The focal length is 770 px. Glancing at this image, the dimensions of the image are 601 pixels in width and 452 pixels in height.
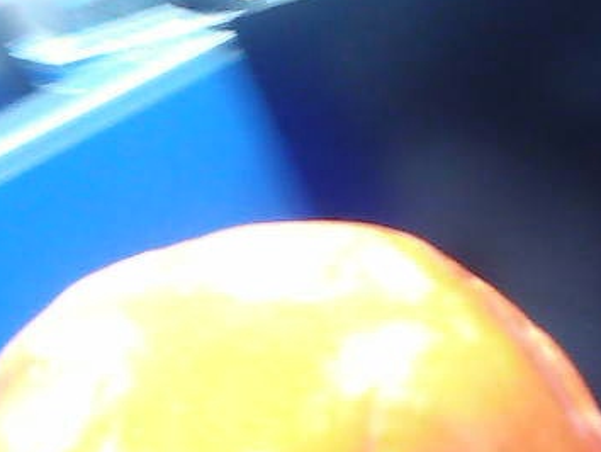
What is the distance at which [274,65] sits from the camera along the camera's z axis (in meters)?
0.399

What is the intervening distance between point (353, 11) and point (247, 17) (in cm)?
7.6

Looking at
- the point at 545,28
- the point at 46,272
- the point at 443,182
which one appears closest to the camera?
the point at 545,28

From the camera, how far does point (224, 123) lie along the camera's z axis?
69.7cm

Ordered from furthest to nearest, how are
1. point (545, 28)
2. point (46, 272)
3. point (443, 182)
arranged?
point (46, 272) → point (443, 182) → point (545, 28)

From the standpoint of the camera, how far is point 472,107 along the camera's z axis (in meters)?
0.322

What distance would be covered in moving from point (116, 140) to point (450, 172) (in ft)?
1.184

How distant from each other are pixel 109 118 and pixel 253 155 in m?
0.140

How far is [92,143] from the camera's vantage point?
0.627 metres

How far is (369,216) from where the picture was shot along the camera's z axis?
418 millimetres

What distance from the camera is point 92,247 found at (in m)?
0.636

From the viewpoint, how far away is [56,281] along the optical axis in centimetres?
62.2

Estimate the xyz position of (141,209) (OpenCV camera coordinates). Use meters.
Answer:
(-0.131, -0.013, 0.658)

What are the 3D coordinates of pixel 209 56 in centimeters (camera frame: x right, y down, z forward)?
(-7.9, -14.7, 68.3)

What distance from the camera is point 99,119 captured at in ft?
2.063

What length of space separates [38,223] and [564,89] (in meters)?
0.443

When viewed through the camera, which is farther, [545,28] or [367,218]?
[367,218]

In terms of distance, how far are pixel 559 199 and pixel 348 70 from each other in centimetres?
11.5

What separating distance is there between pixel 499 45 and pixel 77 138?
41.0 cm

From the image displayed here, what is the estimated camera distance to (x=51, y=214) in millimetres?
615

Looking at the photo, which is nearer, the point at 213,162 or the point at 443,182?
the point at 443,182

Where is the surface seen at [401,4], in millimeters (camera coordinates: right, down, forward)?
(42, -91, 315)

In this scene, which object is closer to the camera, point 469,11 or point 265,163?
point 469,11
